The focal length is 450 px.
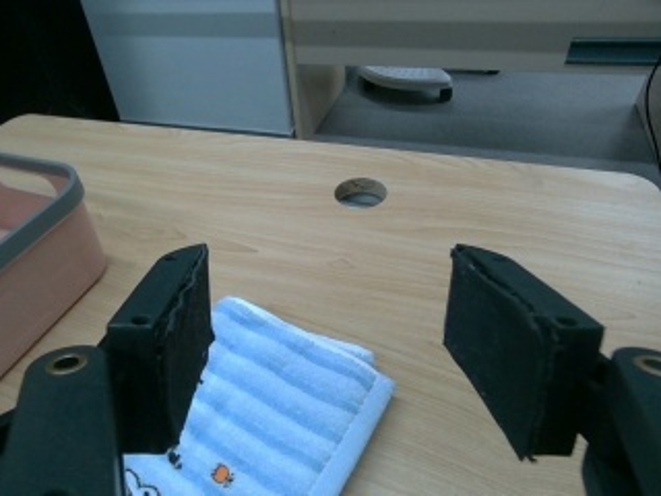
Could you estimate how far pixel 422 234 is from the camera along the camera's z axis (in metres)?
0.381

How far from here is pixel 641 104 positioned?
171.1 centimetres

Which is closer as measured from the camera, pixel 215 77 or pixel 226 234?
pixel 226 234

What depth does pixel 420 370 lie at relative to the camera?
284mm

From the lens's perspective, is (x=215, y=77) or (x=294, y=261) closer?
(x=294, y=261)

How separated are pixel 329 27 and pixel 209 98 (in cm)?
48.3

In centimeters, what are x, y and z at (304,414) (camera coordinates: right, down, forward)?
(-1.5, 9.2, 24.7)

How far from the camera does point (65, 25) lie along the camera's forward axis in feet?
4.191

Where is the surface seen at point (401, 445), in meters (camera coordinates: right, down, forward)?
(0.039, 0.109, 0.250)

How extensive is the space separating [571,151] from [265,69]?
1.029 meters

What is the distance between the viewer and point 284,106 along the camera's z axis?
59.77 inches

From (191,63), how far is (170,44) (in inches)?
3.36

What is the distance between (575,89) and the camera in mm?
1846

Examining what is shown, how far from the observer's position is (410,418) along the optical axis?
0.859 feet

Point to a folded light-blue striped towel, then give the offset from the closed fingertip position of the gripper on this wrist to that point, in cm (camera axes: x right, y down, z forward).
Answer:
[275, 399], offset (-3.0, 7.8, 14.1)

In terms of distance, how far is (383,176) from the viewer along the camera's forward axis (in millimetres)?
448

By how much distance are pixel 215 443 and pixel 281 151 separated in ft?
1.103

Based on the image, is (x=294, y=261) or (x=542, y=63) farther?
(x=542, y=63)
